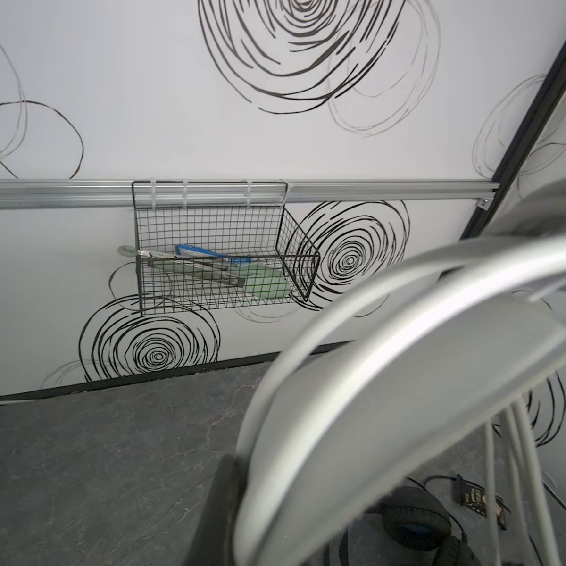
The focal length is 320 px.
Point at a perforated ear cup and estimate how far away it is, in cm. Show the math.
Location: (415, 515)
Endpoints: (393, 539), (436, 498)
Size in the image = √((436 − 393)² + (539 − 498)²) = 59 px
Physical size ≈ 9.4 cm
Distance from the camera = focal length × physical size / size in the image = 320 × 9.4 / 59 = 51.0 cm
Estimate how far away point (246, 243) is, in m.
0.604
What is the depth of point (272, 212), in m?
0.581
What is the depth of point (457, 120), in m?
0.610
